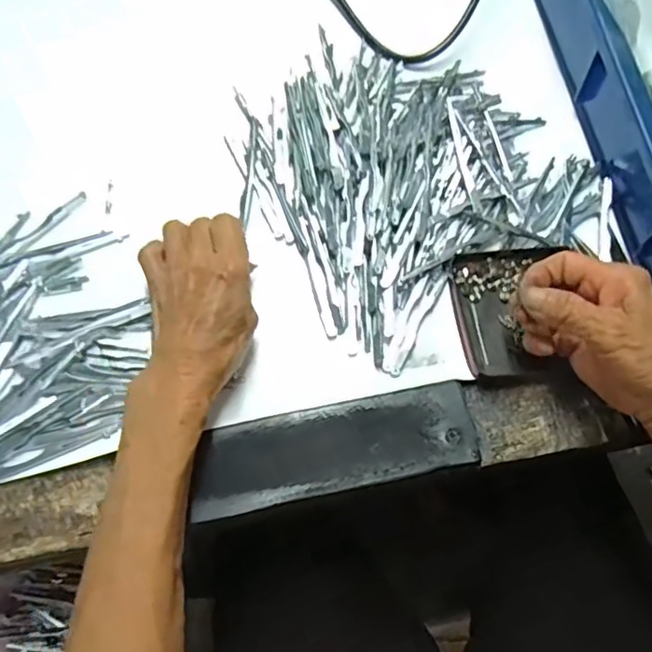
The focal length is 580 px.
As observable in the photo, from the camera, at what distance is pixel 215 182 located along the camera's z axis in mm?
457

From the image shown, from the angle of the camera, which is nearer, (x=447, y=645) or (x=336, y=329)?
(x=336, y=329)

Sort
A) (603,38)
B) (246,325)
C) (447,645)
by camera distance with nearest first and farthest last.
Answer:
1. (246,325)
2. (603,38)
3. (447,645)

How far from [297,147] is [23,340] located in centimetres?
24.1

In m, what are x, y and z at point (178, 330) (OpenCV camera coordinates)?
(-0.086, 0.005, 0.339)

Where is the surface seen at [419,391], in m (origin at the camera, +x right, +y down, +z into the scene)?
(0.061, 0.045, 0.371)

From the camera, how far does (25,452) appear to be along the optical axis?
349 mm

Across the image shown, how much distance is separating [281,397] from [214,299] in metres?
0.078

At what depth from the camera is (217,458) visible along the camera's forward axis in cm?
34.5

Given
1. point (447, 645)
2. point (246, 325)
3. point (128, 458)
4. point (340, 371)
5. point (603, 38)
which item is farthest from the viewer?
point (447, 645)

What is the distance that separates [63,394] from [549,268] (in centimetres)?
31.7

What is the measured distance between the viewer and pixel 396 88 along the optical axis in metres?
0.498

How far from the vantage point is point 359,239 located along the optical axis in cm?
41.7

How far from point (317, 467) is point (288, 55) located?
369 millimetres

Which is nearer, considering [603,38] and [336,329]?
[336,329]

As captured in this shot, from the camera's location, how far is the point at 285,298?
416 millimetres

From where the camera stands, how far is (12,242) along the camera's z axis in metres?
0.423

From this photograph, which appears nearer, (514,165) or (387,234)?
(387,234)

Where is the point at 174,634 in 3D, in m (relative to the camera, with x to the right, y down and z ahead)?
(-0.074, 0.153, 0.268)

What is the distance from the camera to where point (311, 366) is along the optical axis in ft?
1.282

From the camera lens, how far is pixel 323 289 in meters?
0.415

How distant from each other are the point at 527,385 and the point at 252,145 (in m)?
0.277

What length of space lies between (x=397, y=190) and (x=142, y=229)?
18.8cm
